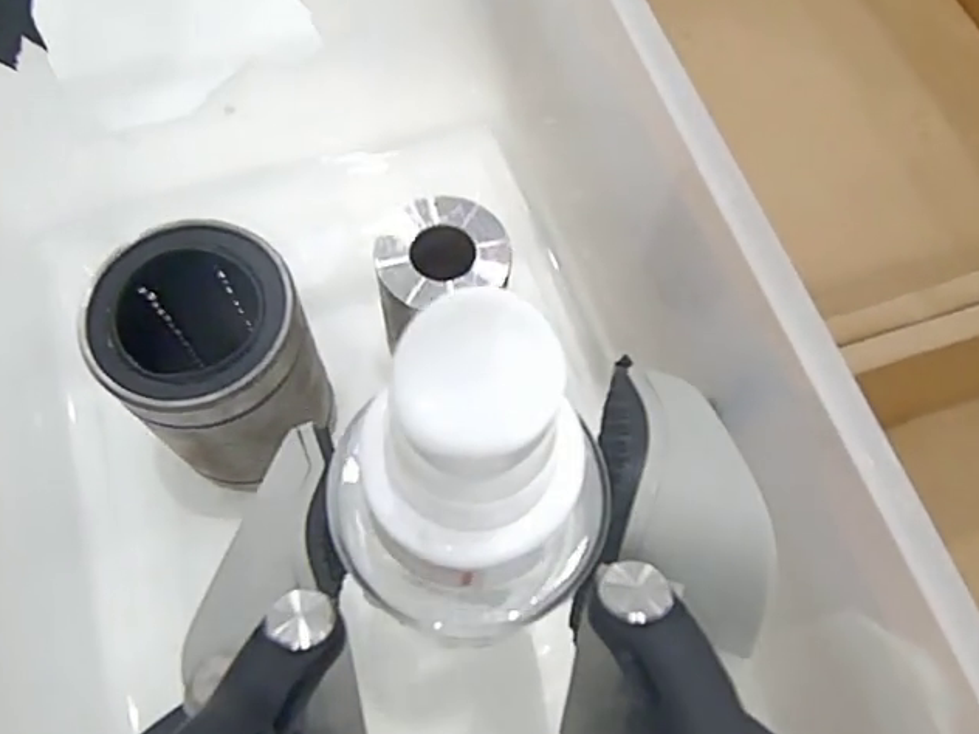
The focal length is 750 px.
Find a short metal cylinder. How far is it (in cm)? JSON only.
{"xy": [197, 332], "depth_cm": 20.7}
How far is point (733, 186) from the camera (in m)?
0.158
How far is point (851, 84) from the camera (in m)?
0.290
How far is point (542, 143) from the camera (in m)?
0.249
